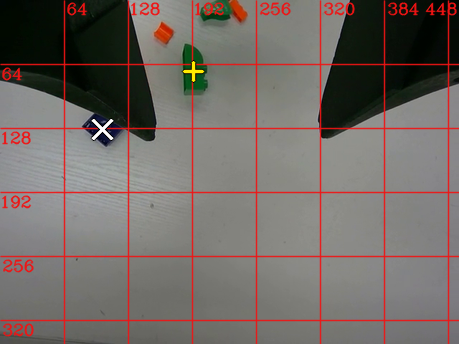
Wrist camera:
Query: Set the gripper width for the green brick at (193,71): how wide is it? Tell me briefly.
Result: 2.6 cm or so.
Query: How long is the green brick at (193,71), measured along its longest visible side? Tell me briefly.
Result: Around 5.0 cm long.
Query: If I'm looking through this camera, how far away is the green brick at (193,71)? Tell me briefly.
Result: I'd estimate 29.8 cm.
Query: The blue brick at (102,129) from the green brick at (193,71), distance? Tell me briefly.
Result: About 11.5 cm apart.
